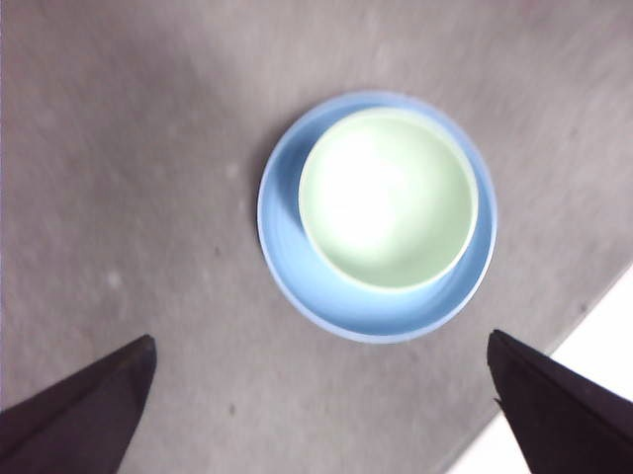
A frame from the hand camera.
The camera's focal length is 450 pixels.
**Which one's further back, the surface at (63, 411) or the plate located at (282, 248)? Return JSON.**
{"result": "plate located at (282, 248)"}

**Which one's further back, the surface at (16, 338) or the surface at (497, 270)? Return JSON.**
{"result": "surface at (497, 270)"}

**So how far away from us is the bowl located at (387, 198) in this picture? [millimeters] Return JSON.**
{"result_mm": 392}

